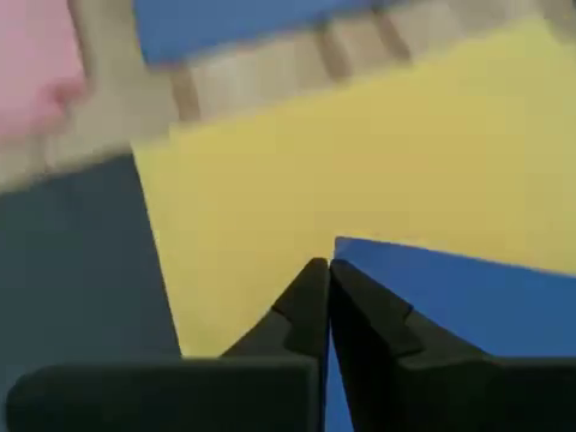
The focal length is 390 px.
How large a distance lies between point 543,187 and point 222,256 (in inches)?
8.07

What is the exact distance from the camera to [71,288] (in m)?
0.231

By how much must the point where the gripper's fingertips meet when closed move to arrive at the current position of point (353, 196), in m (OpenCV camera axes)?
(0.029, -0.031, 0.137)

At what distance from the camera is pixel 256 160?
25.9cm

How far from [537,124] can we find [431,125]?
71 millimetres

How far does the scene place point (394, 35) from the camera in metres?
0.295

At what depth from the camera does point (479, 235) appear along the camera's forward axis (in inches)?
9.14

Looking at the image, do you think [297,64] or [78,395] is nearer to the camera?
[78,395]

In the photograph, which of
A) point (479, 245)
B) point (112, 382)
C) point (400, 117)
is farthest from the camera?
point (400, 117)

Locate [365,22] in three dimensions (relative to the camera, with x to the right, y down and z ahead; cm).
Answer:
(6.0, -15.1, 30.2)

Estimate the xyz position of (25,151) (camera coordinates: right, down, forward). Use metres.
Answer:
(-0.182, -0.045, 0.271)

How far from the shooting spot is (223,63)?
29.3 centimetres

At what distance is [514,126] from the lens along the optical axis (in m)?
0.260

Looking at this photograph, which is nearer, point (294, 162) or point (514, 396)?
point (514, 396)

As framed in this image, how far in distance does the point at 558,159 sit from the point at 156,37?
0.988 feet

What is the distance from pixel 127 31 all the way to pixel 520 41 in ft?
0.994

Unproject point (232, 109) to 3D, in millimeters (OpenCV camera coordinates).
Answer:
(-39, -75, 276)

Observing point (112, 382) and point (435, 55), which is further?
point (435, 55)

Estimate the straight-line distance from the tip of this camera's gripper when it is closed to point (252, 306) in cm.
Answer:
12.2

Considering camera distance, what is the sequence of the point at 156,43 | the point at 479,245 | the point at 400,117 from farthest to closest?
1. the point at 156,43
2. the point at 400,117
3. the point at 479,245

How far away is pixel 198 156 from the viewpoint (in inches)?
10.29

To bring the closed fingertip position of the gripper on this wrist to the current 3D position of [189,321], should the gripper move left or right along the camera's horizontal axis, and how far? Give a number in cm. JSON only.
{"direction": "left", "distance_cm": 6.8}

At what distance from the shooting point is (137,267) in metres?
0.234

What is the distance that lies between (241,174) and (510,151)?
177 millimetres

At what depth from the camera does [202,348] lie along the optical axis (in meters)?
0.215

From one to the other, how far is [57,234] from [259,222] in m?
0.128

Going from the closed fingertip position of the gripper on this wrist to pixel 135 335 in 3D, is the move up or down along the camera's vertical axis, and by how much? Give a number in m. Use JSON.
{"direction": "down", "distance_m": 0.048}
